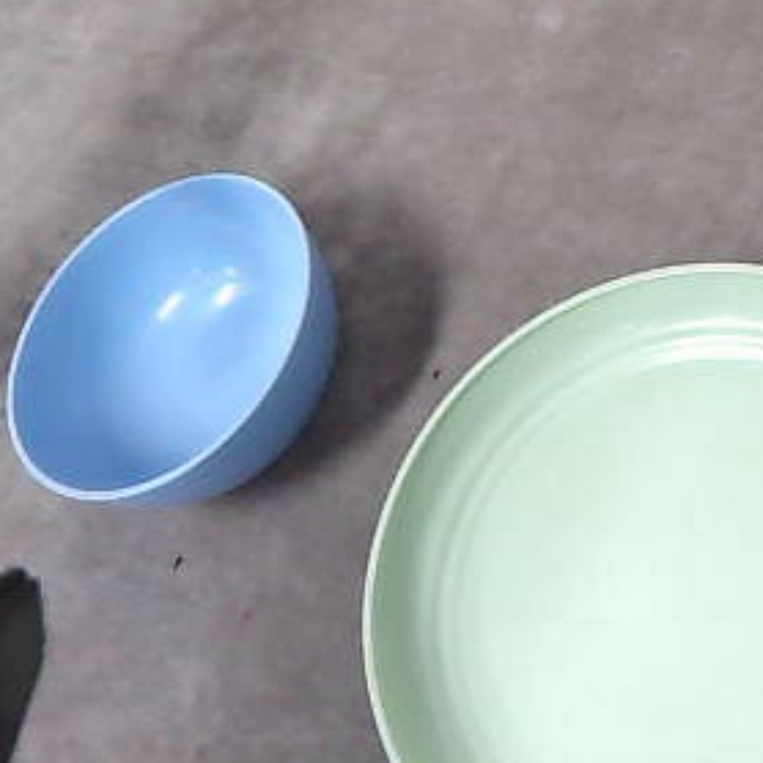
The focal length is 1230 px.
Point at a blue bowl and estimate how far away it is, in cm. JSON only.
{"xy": [174, 355], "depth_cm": 50.8}
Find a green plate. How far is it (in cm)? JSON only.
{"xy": [679, 531], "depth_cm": 38.3}
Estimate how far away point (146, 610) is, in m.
0.463
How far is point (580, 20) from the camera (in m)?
0.518
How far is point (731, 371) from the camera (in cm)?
40.2
